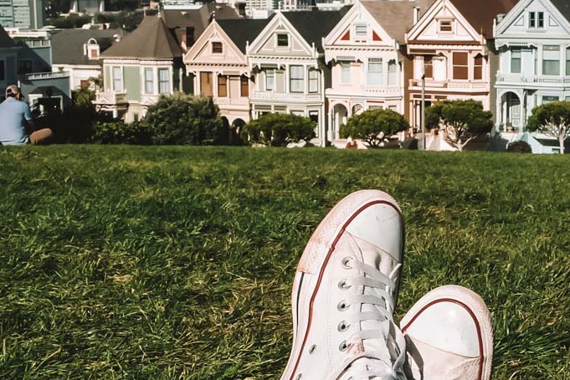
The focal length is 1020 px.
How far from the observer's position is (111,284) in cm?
434

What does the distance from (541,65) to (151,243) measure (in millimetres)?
47260

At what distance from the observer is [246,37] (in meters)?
60.7

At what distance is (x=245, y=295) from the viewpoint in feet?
14.0

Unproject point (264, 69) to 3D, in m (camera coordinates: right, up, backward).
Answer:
(-1.09, 6.85, -59.14)

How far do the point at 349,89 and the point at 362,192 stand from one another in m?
53.1

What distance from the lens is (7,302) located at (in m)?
4.02

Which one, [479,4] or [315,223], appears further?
[479,4]

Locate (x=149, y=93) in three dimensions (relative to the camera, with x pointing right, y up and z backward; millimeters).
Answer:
(-8296, 5968, -65034)

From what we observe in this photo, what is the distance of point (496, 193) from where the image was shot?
7.73 meters

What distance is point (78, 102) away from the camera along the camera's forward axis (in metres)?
68.1

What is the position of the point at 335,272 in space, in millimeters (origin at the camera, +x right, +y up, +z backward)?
(153, -250, -3096)

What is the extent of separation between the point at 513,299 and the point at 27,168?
498 cm

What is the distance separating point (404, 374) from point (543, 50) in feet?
161

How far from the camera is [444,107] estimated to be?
5031 cm

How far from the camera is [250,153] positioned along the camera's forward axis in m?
12.4

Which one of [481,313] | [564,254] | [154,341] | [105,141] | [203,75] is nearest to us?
[481,313]

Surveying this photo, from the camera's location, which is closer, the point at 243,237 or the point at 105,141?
the point at 243,237

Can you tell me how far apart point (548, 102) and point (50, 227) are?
45532 millimetres

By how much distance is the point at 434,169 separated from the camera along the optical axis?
10.6 meters

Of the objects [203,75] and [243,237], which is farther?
[203,75]

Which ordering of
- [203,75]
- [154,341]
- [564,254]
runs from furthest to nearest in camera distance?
[203,75], [564,254], [154,341]

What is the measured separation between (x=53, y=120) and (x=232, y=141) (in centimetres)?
3386
